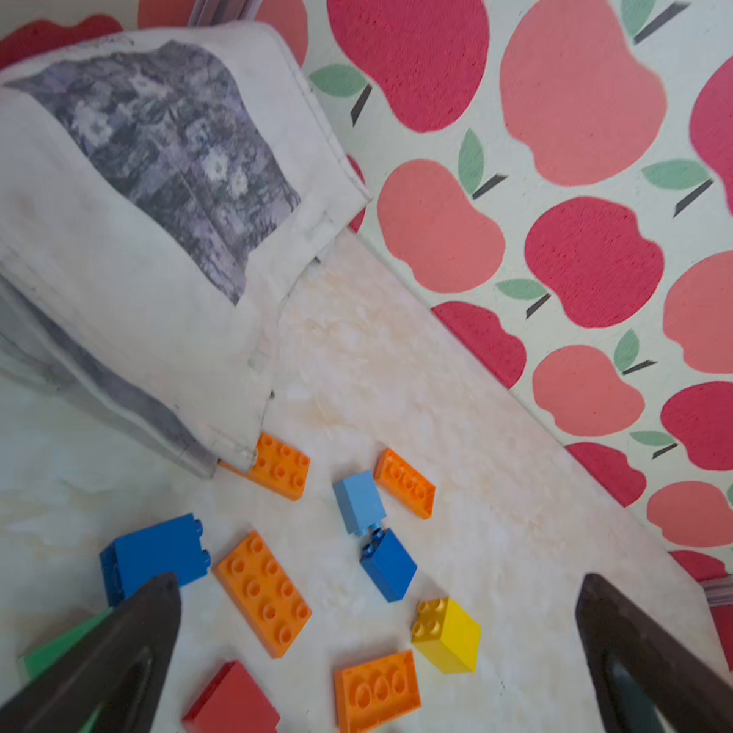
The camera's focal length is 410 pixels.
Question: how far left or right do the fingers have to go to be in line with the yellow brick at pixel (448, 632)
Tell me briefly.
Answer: Looks like 5.3 centimetres right.

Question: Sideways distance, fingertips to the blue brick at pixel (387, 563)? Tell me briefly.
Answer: My estimate is 0.8 centimetres right.

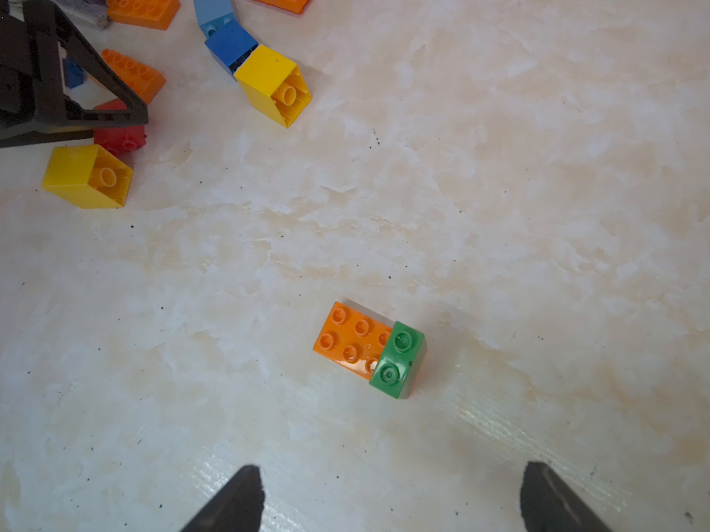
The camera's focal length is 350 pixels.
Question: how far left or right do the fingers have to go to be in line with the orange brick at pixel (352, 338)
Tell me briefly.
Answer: Looks like 2.3 centimetres left.

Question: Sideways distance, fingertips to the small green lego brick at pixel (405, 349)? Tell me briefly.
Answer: My estimate is 0.7 centimetres right.

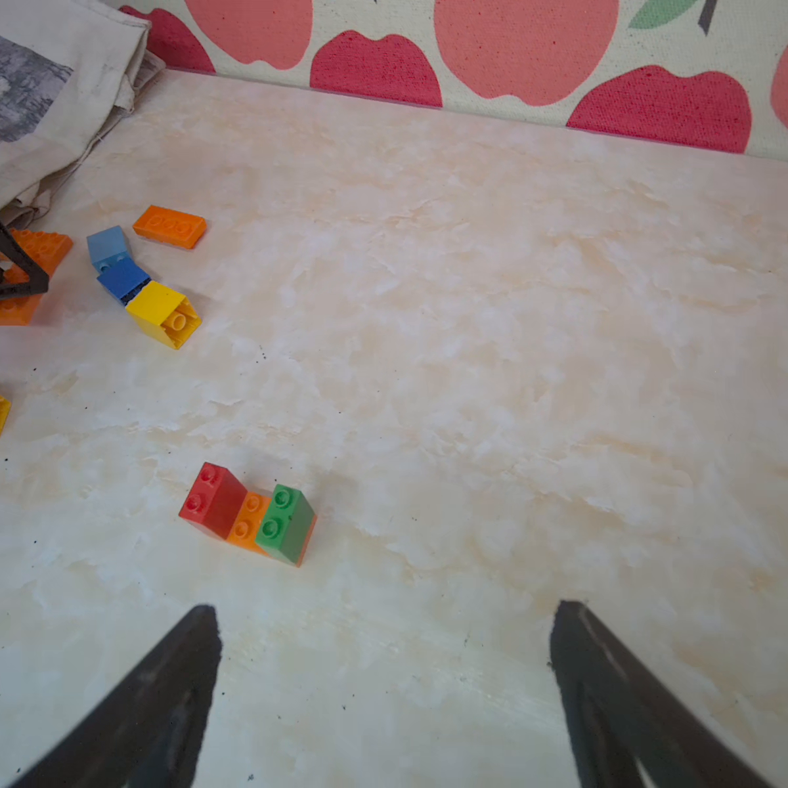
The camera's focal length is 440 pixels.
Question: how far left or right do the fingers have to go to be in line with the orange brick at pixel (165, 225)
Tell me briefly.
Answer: Looks like 21.8 centimetres left.

